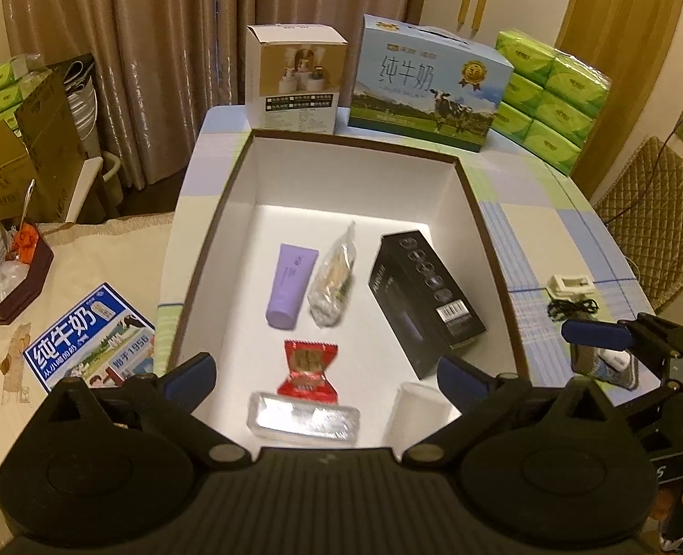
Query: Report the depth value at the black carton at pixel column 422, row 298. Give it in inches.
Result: Roughly 11.3in.
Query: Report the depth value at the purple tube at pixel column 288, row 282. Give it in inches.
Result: Roughly 13.5in.
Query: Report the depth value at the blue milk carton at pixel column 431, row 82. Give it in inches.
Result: Roughly 19.9in.
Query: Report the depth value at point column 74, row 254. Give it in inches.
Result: Roughly 25.3in.
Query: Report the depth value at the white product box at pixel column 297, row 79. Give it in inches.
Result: Roughly 17.3in.
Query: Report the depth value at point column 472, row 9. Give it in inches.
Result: Roughly 29.6in.
